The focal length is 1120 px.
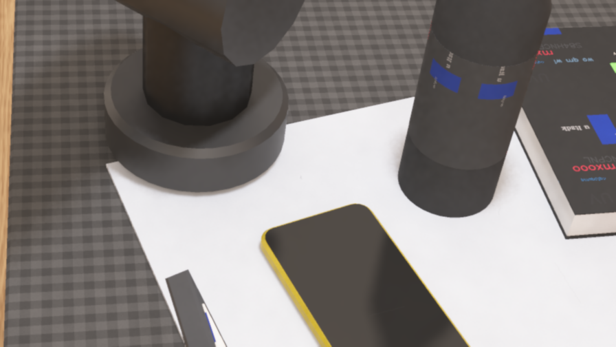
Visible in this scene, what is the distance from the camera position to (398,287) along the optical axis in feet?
2.008

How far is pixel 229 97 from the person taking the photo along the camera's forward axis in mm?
642

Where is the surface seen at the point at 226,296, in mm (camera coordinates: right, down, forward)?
(-44, 66, 606)

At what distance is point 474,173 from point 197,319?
1.078ft

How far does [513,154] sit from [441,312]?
0.152 m

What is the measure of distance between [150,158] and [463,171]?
0.585 feet

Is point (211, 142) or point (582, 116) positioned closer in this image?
point (211, 142)

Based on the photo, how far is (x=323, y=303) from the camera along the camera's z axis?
598mm

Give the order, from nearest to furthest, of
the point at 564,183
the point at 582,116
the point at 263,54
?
the point at 263,54 → the point at 564,183 → the point at 582,116

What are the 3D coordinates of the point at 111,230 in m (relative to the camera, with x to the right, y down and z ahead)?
(-0.111, 0.032, 0.634)

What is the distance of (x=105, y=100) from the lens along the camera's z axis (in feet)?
2.170

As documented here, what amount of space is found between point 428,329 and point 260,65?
20.2 cm

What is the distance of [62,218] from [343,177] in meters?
0.168

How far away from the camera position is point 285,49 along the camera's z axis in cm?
76.9

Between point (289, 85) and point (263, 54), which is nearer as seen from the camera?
point (263, 54)

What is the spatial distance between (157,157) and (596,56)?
0.314 meters

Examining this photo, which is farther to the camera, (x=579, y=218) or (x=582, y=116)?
(x=582, y=116)

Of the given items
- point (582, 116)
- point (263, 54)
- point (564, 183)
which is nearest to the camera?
point (263, 54)

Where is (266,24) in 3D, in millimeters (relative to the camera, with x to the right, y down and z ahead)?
(-22, -80, 604)

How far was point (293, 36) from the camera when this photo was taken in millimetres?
780

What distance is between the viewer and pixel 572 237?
2.176 ft

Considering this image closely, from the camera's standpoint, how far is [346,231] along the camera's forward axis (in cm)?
63.8

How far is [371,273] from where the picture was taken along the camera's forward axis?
61.7 cm
